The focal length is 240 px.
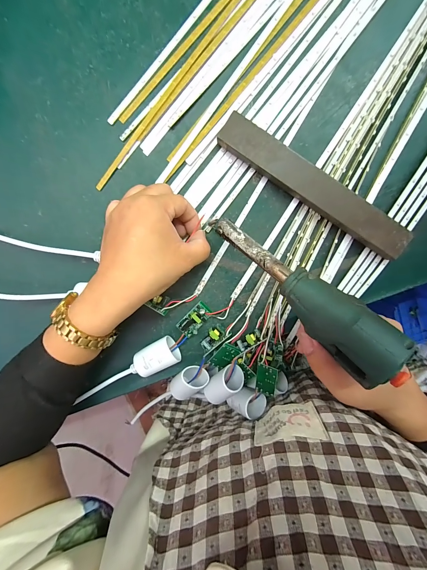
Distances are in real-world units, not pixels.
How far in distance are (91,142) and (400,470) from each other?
38.1 centimetres

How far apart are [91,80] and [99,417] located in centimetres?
93.9

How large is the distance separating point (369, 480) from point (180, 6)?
1.394 ft

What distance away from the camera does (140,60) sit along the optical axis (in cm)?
22.6

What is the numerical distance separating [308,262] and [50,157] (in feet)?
0.934

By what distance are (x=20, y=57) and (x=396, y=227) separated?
39.8 cm

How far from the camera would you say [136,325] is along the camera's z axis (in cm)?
27.2

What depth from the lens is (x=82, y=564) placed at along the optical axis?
16.1 centimetres

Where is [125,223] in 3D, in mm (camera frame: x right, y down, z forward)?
(-68, -48, 185)

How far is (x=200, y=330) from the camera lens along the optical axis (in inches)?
10.59

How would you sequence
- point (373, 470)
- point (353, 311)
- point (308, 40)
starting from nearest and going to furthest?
point (353, 311)
point (373, 470)
point (308, 40)

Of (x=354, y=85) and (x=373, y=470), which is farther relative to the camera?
(x=354, y=85)

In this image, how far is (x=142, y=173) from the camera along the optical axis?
243mm

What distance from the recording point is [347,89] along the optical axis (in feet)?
0.743

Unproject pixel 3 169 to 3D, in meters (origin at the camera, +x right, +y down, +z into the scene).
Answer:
(-0.219, -0.121, 0.248)

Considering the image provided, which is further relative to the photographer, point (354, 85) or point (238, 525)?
point (354, 85)

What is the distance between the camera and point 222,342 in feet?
0.819

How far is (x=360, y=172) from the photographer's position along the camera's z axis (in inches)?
9.19

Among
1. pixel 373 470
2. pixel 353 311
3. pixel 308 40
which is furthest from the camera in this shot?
pixel 308 40

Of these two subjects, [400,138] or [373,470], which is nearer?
[373,470]

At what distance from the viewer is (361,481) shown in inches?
6.84

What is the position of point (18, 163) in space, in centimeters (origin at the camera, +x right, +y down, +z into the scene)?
(-20.2, -12.6, 24.6)

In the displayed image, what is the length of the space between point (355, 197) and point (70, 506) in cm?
36.3
